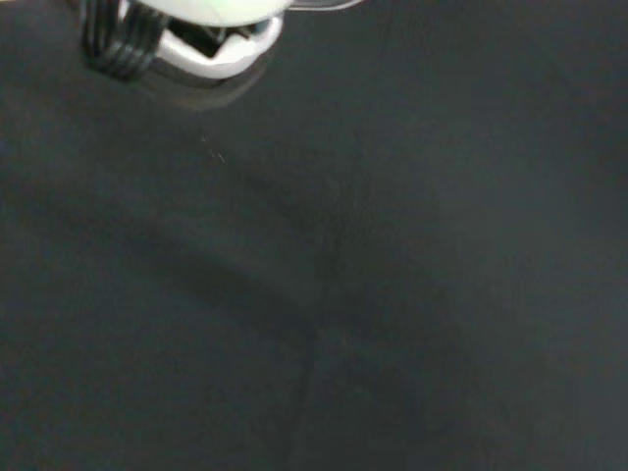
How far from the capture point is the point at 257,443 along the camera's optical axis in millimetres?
330

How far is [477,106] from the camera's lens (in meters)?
0.562

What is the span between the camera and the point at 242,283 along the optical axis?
350 millimetres

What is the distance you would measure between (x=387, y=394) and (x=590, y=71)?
21.70 inches

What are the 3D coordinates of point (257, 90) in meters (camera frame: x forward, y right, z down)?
(0.396, -0.039, -0.096)

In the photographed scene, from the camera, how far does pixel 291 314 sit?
367 millimetres

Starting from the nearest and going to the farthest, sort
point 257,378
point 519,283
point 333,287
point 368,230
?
point 257,378
point 333,287
point 368,230
point 519,283

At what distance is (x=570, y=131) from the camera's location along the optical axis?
2.197 feet

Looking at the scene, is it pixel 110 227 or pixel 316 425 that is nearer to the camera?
pixel 110 227

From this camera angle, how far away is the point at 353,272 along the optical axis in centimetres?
40.9

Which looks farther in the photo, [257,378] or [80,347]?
[257,378]

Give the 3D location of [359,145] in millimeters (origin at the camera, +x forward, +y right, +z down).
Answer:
(446, 32, -68)

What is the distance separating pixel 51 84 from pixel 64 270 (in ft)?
0.318

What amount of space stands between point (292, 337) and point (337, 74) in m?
0.205

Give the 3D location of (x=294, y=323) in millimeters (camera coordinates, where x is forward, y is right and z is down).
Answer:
(366, -13, 53)

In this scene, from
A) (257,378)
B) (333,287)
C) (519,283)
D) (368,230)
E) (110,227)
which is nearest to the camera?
(110,227)

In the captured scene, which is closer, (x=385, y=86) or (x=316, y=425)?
(x=316, y=425)

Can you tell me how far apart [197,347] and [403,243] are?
0.621ft

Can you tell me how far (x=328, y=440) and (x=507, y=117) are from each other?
380mm

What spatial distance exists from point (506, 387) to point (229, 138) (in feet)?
0.969

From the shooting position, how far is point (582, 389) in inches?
21.69

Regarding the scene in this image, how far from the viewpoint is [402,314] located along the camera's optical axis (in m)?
0.429

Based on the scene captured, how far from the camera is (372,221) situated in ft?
1.421
